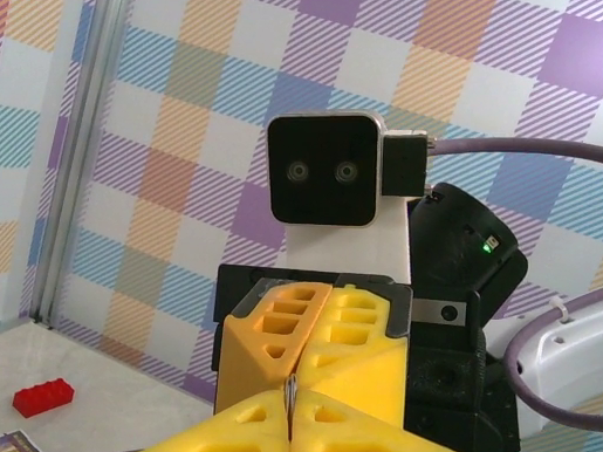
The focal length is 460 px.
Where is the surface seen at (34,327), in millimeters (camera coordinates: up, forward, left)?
(-168, 738, 444)

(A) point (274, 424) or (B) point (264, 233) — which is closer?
(A) point (274, 424)

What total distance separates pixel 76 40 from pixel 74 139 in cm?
15.5

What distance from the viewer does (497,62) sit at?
0.65m

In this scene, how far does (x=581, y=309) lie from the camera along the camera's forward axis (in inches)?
12.22

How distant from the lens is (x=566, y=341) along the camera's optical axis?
286mm

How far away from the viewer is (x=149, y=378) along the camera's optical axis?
711 mm

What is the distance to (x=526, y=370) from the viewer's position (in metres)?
0.27

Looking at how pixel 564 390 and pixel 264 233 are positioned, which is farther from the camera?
pixel 264 233

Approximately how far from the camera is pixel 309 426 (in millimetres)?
74

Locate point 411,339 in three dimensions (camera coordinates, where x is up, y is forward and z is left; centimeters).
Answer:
(-4.3, 17.4, -4.2)

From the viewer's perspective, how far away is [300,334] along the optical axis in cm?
11.8

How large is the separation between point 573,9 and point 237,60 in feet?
1.53

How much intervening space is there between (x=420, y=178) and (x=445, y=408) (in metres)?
0.08

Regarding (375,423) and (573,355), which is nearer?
(375,423)

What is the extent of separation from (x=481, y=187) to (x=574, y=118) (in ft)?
0.48

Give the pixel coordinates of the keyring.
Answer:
(293, 395)

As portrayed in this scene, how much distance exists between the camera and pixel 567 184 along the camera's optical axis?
644mm
